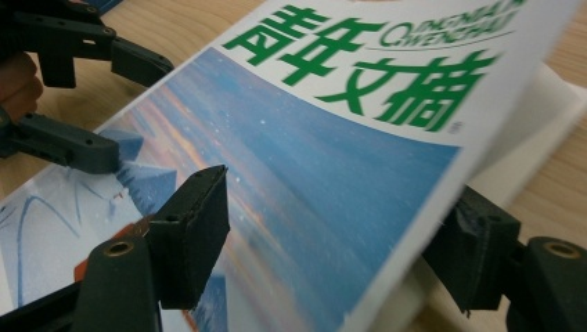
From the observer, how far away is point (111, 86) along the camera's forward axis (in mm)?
232

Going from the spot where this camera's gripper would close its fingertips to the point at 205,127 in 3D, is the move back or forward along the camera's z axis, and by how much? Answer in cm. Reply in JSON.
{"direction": "forward", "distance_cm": 4.4}

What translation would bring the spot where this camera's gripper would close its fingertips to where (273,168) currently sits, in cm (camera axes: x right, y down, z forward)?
(-1.6, -0.6, 0.2)

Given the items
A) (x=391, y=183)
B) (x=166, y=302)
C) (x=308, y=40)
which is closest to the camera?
(x=166, y=302)

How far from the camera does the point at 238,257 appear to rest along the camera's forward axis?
0.094 m

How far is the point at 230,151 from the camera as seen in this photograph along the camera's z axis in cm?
13.6

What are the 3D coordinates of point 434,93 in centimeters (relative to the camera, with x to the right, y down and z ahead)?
(5.2, -2.7, 11.1)

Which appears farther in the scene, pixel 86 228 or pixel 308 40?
pixel 308 40

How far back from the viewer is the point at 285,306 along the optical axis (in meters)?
0.082

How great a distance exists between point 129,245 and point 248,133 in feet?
0.273

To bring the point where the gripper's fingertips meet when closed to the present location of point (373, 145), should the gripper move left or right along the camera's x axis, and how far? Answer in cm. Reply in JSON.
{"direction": "right", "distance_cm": 1.8}

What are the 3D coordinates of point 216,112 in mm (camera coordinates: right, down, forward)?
(-41, -28, 162)

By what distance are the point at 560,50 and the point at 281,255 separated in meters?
0.170

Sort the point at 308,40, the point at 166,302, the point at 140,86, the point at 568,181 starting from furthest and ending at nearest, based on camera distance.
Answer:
the point at 140,86 → the point at 308,40 → the point at 568,181 → the point at 166,302

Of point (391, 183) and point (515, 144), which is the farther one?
point (515, 144)

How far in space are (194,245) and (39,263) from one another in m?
0.122

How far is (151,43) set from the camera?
0.821ft

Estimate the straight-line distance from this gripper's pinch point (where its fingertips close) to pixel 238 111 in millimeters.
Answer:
67

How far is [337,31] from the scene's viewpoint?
0.572 ft

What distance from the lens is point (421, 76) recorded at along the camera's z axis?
123 millimetres

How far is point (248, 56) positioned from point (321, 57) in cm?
4.6

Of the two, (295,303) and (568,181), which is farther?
(568,181)

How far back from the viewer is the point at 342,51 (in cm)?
16.3

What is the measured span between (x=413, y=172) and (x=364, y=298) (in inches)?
1.57

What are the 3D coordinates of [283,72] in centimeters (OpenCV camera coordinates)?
(-0.5, -5.1, 16.5)

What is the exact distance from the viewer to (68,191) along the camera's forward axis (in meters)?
0.159

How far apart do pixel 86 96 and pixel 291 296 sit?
9.43 inches
